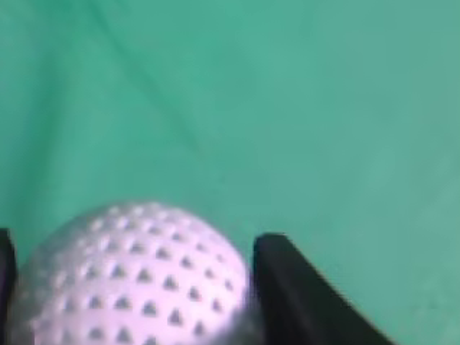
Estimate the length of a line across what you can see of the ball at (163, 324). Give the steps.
True size ≈ 3.5 cm
Opposite edges: (9, 324), (260, 324)
Size in pixels = 260 - 9 = 251 px
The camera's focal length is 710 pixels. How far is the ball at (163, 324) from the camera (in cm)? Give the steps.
Distance = focal length · true size / size in pixels = 710 · 3.5 / 251 = 9.9 cm
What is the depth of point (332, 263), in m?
0.251
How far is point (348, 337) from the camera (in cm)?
8.4
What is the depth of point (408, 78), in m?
0.270
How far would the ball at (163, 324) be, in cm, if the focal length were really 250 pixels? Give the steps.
Distance = focal length · true size / size in pixels = 250 · 3.5 / 251 = 3.5 cm
